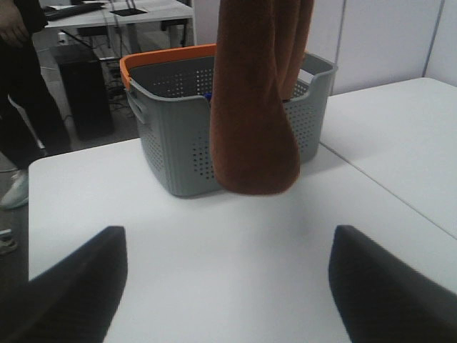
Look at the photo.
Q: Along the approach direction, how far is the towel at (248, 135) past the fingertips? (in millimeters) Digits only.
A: 196
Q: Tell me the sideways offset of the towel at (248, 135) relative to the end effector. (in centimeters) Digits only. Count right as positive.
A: +2.1
